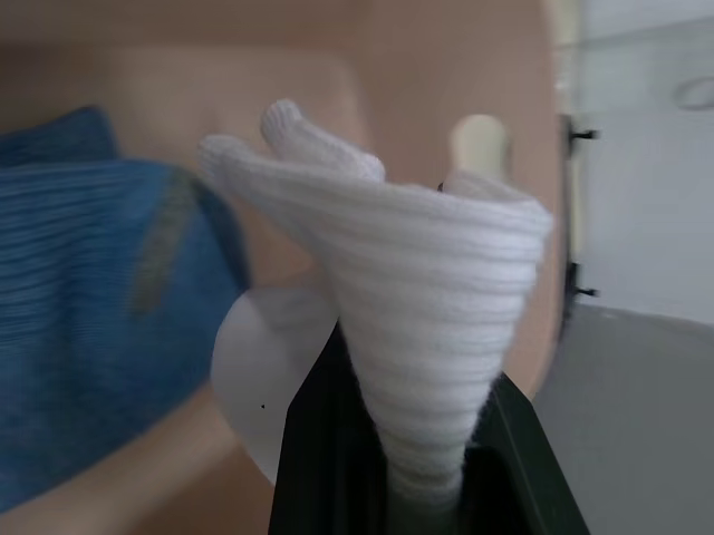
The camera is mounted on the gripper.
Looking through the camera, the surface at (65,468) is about 13.2 centimetres away.
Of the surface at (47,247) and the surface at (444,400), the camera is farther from the surface at (47,247).
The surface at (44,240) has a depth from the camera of 11.9 centimetres.
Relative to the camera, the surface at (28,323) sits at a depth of 11.9 centimetres.
